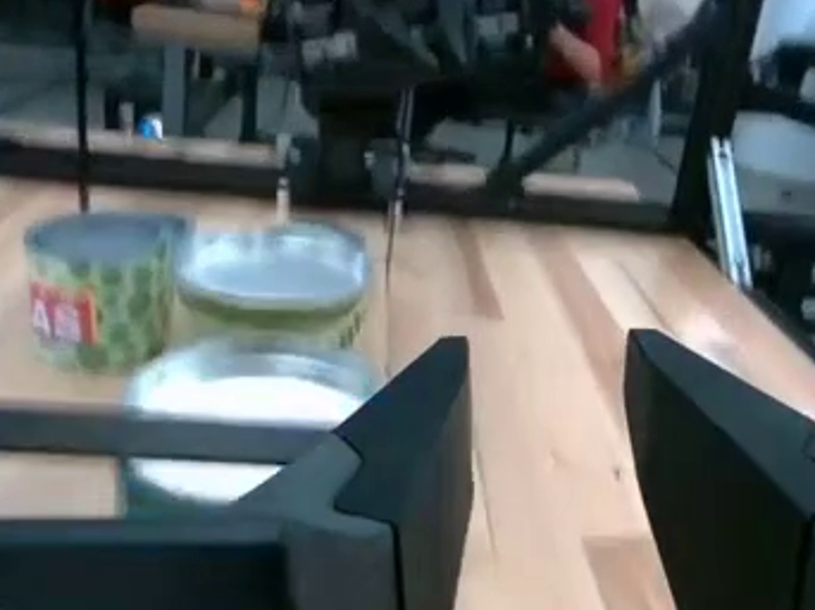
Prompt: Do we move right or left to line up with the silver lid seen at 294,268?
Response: Going by the photo, left.

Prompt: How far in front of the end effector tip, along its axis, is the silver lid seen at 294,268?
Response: Approx. 15.2 cm.

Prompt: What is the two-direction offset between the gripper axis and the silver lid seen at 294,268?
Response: Move 7.3 cm left and 4.8 cm down.

